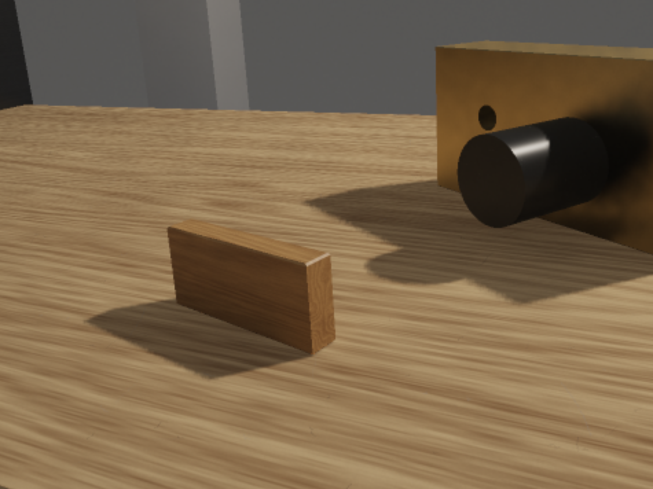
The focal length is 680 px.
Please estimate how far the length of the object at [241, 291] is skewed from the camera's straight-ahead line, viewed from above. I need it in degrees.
49°
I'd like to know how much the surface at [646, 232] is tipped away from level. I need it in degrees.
90°
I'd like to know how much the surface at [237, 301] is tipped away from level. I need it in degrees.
90°
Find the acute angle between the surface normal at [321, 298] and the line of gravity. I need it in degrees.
90°
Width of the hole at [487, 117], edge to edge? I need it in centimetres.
1.5 centimeters
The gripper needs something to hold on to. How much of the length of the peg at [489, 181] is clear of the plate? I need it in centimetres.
5.7 centimeters
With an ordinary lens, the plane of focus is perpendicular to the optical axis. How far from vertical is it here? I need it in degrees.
21°
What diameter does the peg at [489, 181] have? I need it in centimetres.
4.5 centimeters
